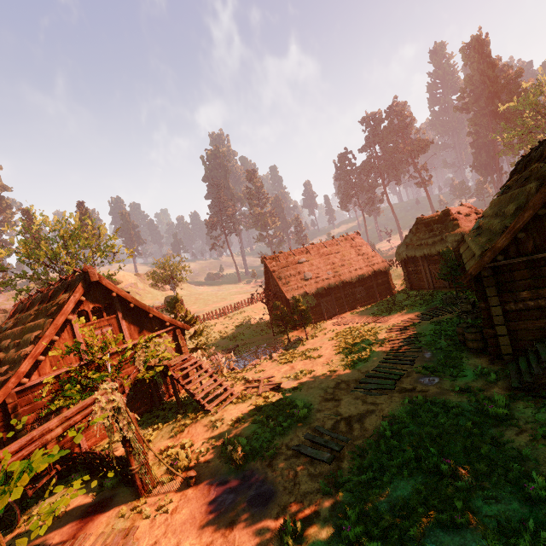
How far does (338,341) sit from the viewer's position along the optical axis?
1817 centimetres

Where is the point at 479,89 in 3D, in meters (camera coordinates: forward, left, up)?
(65.69, -49.78, 44.24)

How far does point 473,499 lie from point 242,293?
184ft

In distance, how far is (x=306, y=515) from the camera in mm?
6195

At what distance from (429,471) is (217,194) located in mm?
78949

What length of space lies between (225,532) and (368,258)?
2782cm

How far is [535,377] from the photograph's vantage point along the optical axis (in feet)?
26.7

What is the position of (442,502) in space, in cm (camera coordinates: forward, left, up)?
(560, -347, -471)

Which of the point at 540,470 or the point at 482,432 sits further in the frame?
the point at 482,432

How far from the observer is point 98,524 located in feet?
25.4

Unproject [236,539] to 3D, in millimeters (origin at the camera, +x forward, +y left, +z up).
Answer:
(6129, 814, -5985)

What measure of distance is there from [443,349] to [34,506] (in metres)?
16.8

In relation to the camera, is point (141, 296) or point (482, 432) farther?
point (141, 296)

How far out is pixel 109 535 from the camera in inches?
285

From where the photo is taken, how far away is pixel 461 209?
75.9 ft

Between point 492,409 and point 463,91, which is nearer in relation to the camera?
point 492,409

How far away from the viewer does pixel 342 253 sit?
1211 inches

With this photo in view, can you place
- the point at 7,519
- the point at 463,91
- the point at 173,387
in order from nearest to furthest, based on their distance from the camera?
1. the point at 7,519
2. the point at 173,387
3. the point at 463,91

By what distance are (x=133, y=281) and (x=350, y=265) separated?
5152 centimetres

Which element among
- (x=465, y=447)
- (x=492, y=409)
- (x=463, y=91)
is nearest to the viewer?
(x=465, y=447)

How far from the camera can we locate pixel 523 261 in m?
9.59

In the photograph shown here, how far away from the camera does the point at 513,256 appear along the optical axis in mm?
9977

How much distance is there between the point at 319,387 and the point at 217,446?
483 cm
